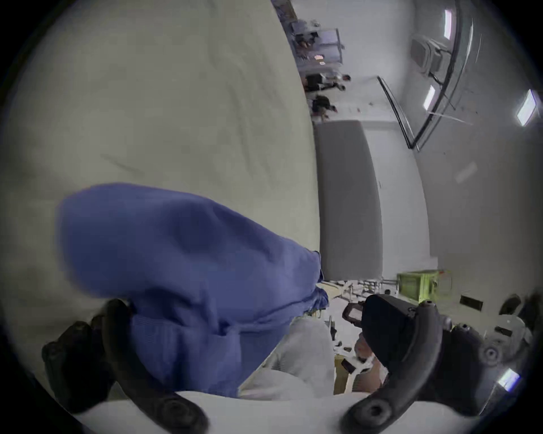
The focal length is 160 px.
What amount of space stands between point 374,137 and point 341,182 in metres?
7.37

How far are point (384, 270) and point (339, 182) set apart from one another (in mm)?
6012

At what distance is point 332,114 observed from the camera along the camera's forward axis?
6.52 m

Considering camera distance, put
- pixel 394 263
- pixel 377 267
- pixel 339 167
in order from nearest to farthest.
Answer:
1. pixel 377 267
2. pixel 339 167
3. pixel 394 263

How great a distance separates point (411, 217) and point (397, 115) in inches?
161.81

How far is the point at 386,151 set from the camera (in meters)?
5.76

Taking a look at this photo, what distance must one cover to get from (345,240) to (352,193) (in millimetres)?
372

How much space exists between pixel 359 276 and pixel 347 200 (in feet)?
1.92

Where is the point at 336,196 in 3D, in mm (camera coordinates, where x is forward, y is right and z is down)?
(1188, 510, -165)

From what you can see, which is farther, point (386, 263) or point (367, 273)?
point (386, 263)

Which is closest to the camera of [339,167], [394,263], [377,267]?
[377,267]

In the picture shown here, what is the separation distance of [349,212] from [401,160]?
7.29 m

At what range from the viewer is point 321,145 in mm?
1327

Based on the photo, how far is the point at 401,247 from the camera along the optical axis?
5040 millimetres

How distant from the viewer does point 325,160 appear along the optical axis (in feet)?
4.22

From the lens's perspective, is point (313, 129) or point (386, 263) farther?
point (386, 263)

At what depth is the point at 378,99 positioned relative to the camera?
5.52 meters

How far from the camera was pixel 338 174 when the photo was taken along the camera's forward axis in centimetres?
122.0

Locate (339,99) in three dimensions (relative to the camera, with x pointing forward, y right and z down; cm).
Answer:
(615.8, 336.3, -589.9)

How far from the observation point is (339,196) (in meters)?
1.18

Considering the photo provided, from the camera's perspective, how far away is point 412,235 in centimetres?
495.0

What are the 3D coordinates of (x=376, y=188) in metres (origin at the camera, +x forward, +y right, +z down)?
(1.093, 0.832, -0.234)

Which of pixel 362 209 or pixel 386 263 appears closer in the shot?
pixel 362 209
